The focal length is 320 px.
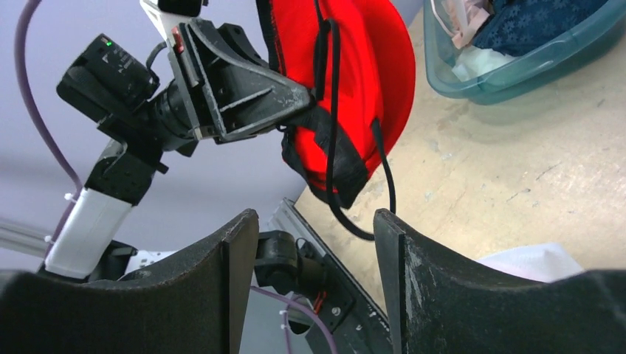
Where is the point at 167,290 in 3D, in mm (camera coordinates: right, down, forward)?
(-29, 21, 61)

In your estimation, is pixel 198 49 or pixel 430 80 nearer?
pixel 198 49

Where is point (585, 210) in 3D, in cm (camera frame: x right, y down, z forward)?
(27.9, 3.0, 33.2)

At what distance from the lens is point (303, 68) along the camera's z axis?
230mm

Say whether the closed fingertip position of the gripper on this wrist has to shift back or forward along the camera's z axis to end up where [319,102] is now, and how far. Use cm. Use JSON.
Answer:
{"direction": "forward", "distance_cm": 7.9}

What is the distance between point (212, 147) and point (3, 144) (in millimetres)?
359

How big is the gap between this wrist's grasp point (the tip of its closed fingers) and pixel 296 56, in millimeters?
132

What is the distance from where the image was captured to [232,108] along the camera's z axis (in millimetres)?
261

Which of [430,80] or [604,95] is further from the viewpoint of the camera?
[430,80]

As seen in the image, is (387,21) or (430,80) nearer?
(387,21)

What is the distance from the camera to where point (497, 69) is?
0.391m

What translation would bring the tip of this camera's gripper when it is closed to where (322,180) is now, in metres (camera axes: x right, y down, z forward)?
(0.004, -0.017, 0.066)

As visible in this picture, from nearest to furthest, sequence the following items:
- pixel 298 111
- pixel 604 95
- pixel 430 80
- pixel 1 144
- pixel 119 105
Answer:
pixel 298 111
pixel 119 105
pixel 604 95
pixel 430 80
pixel 1 144

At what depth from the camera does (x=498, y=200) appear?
408mm

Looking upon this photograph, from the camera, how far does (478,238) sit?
40.5 cm

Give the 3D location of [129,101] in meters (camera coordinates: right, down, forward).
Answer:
(-0.182, -0.078, 0.305)

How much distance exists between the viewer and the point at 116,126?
316mm

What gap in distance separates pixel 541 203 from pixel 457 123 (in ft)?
0.637

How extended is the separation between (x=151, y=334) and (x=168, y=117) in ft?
0.916

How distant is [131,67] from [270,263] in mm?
315

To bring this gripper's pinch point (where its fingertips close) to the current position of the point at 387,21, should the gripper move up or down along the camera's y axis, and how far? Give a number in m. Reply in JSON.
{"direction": "up", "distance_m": 0.100}

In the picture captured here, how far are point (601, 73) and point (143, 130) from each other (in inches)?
20.70

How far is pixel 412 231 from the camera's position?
112 millimetres

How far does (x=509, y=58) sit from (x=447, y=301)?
0.484 metres

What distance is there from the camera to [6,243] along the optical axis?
0.589 meters

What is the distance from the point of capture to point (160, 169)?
0.353 meters

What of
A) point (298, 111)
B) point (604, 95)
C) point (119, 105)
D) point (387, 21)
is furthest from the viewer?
point (604, 95)
